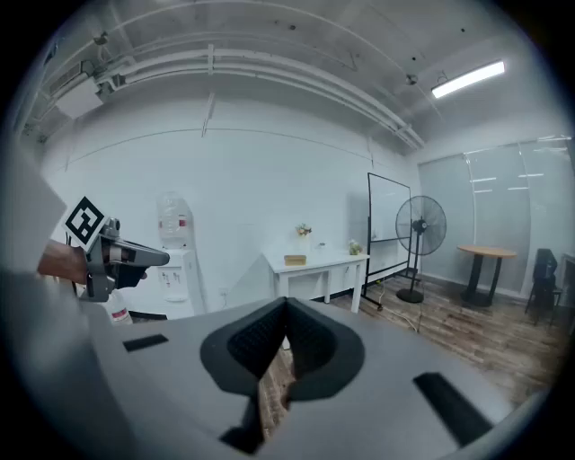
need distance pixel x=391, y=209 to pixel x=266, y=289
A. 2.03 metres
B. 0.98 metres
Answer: A. 2.03 metres
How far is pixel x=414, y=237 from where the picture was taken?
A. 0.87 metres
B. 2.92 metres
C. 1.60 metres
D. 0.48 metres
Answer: C. 1.60 metres
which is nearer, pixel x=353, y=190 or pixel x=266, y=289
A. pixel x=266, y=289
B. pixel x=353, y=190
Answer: A. pixel x=266, y=289
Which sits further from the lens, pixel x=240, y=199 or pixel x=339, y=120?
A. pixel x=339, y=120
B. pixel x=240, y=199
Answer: A. pixel x=339, y=120
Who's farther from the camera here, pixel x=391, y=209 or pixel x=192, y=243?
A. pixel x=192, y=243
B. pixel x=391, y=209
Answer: B. pixel x=391, y=209
